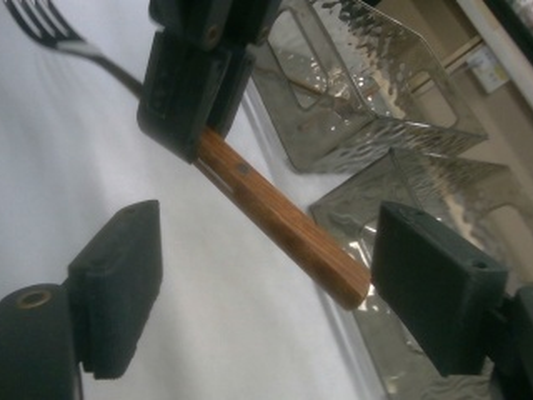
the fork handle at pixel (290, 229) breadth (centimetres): 1.4
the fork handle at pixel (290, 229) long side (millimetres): 76
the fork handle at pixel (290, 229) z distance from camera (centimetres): 12.5
